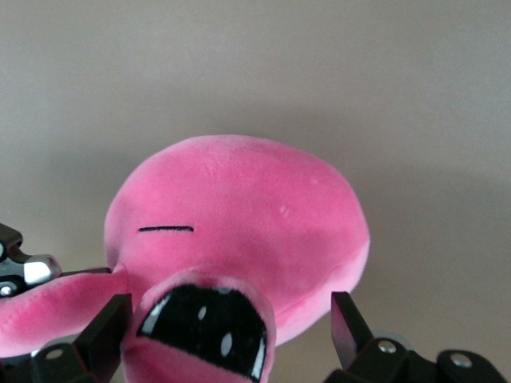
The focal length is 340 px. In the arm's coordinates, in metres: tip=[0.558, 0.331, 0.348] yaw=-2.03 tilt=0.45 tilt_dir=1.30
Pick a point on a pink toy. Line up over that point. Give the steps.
Pink toy: at (233, 232)
Spot straight below the gripper: (232, 298)
Error right in the image ≈ -0.006 m
Error up in the image ≈ 0.028 m
Image right, in the arm's axes = (cos(yaw), sin(yaw)) = (cos(-2.03), sin(-2.03)) = (-0.443, -0.896)
Image up, in the arm's axes = (-sin(yaw), cos(yaw)) = (0.896, -0.443)
Move = error right × image right + error up × image up = -0.006 × (-0.443, -0.896) + 0.028 × (0.896, -0.443) = (0.028, -0.007) m
Target = tip + move = (0.558, 0.331) + (0.028, -0.007) = (0.586, 0.324) m
Distance to move = √(0.028² + (-0.007)²) = 0.029 m
Lined up to begin with (within 0.02 m)? 0.029 ≥ 0.02, so no
